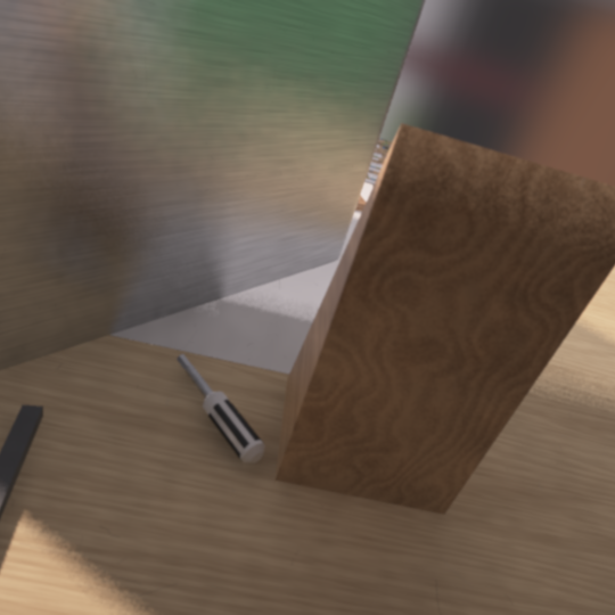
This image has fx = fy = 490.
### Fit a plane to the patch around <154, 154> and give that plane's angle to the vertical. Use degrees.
0 deg

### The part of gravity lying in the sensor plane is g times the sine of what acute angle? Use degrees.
58 deg

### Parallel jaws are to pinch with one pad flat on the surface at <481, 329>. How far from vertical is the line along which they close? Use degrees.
90 deg

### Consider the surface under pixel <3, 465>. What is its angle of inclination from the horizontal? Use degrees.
0 deg

